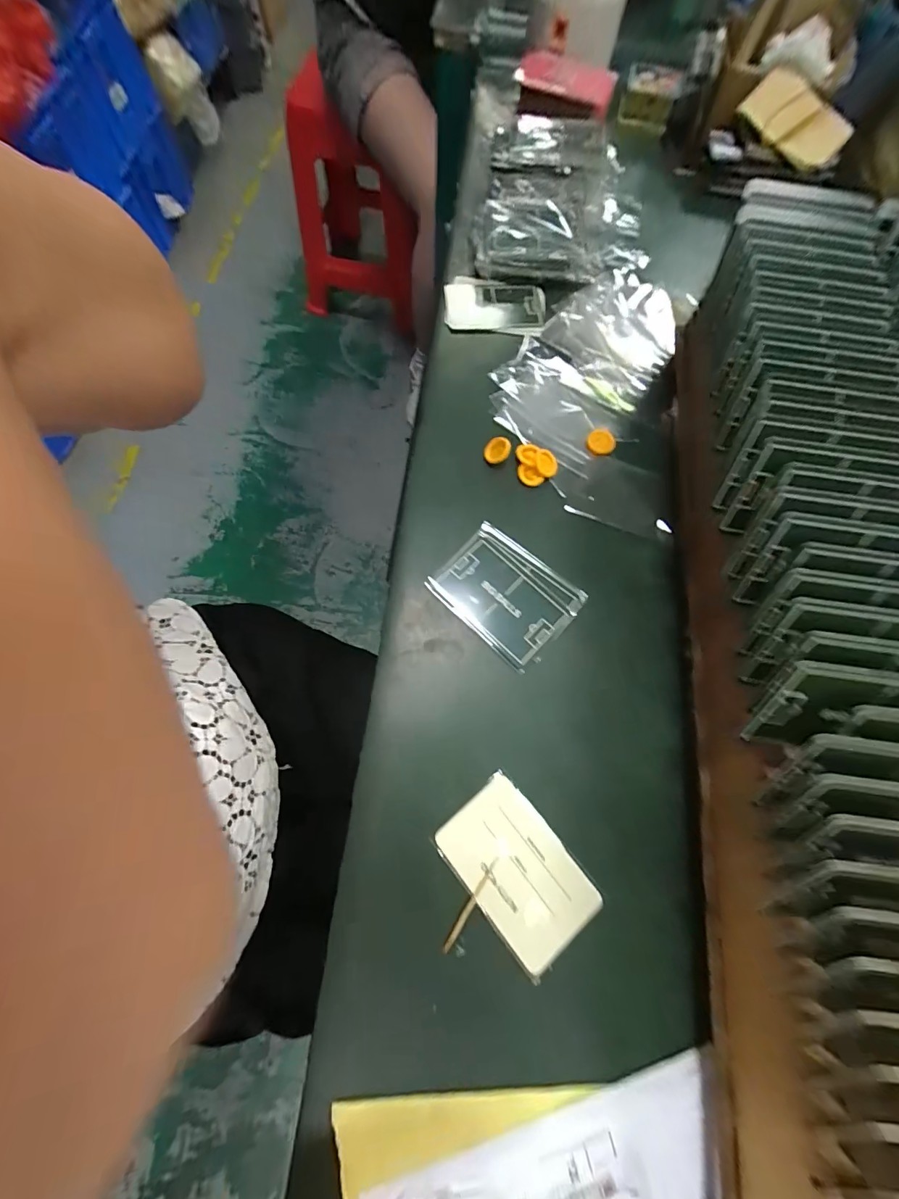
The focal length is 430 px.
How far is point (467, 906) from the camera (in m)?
0.231
